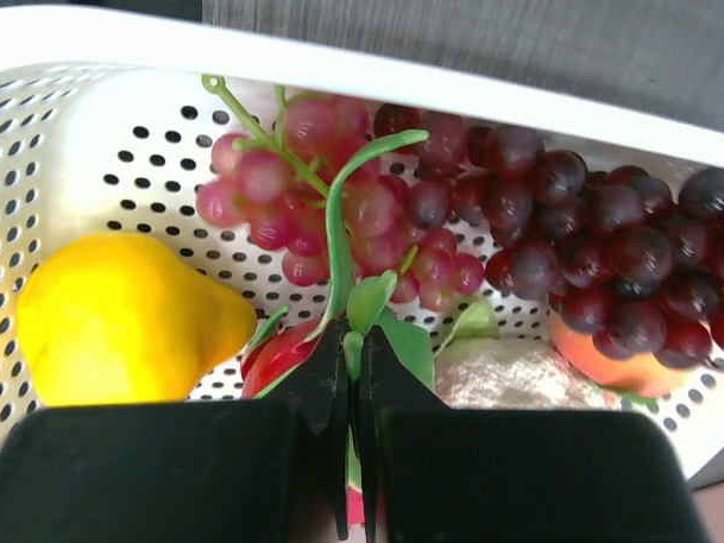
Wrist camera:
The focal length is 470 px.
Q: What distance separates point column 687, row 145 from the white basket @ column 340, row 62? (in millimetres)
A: approx. 108 millimetres
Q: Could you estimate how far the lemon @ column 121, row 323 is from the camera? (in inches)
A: approx. 6.3 inches
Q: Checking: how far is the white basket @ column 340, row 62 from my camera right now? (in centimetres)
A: approx. 10.9 centimetres
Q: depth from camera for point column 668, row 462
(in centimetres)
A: approx. 3.2 centimetres
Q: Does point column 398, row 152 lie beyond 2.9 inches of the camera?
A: yes
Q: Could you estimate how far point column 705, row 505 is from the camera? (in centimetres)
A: approx. 45.9 centimetres
